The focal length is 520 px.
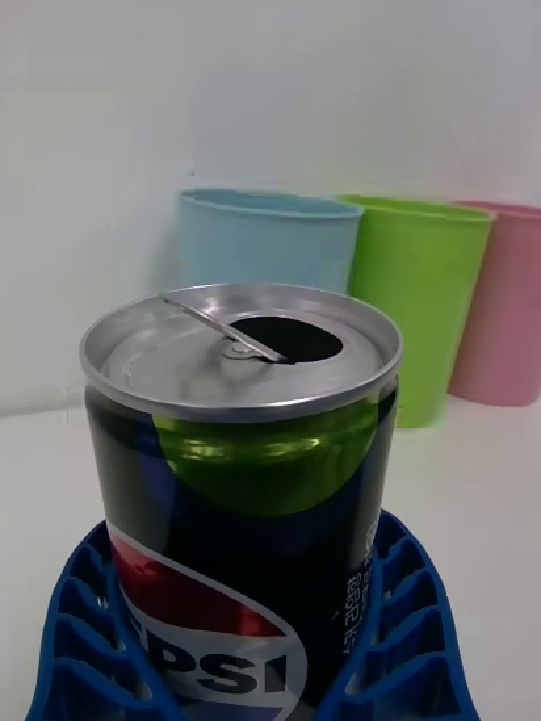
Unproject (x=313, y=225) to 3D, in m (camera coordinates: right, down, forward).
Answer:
(0.033, -0.104, 0.393)

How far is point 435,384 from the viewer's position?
0.553 metres

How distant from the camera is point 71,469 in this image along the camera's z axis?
0.441 meters

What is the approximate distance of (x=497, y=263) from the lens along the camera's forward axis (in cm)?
57.2

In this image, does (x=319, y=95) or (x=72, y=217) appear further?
(x=319, y=95)

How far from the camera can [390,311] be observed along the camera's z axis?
19.98 inches

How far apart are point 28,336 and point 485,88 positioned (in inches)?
23.18

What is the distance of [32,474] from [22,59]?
1.114ft

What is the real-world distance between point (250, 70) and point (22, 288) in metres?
0.297

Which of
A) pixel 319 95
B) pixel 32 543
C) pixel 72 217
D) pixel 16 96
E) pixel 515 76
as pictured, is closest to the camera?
pixel 32 543

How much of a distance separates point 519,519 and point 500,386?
22.6 cm

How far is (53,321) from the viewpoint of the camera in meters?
0.494

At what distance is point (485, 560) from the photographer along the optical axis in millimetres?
389

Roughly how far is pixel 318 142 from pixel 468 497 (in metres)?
0.381

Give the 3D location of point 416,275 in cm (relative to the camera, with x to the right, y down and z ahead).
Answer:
(13.8, -8.1, 48.9)

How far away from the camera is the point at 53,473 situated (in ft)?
1.420

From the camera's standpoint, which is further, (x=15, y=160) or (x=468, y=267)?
(x=468, y=267)

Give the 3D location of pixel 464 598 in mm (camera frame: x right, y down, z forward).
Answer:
(131, 160, 354)

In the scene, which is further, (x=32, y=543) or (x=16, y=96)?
(x=16, y=96)

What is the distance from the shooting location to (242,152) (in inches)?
20.06

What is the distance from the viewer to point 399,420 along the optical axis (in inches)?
21.80

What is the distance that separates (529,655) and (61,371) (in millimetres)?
452

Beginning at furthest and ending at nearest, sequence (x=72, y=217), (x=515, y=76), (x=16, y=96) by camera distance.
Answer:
(x=515, y=76) → (x=72, y=217) → (x=16, y=96)
